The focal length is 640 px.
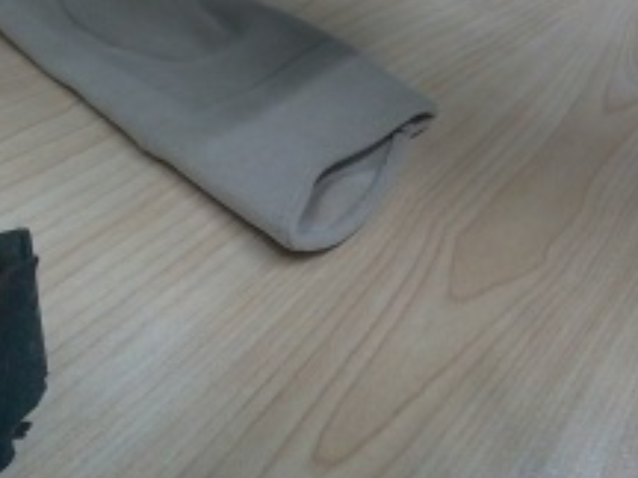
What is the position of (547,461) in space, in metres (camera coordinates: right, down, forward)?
(0.048, 0.047, 0.137)

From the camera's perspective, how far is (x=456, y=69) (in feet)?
0.831

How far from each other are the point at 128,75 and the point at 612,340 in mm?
169

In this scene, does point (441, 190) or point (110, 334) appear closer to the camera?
point (110, 334)

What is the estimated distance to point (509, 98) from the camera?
0.243 meters

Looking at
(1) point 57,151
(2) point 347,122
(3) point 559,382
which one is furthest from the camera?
(2) point 347,122

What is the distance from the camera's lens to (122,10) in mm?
230

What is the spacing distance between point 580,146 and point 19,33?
20.0cm

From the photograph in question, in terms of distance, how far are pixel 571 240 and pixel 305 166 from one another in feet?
0.265

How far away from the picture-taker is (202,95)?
213mm

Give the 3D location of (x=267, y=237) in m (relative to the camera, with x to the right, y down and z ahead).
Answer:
(-0.014, 0.000, 0.172)

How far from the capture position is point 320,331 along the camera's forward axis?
0.152 metres

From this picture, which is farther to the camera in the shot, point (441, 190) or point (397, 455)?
point (441, 190)

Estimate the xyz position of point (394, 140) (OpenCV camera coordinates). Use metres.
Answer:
(0.025, -0.033, 0.213)

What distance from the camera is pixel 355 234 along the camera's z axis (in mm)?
178

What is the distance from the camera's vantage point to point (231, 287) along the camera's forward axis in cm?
15.7

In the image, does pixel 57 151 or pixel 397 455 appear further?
pixel 57 151

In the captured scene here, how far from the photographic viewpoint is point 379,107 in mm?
223

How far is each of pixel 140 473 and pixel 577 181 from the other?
0.531ft

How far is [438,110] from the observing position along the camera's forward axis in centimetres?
23.0

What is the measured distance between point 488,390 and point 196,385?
2.59 inches

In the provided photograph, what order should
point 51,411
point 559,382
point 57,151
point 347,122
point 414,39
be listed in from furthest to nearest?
point 414,39, point 347,122, point 57,151, point 559,382, point 51,411

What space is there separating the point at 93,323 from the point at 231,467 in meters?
0.046
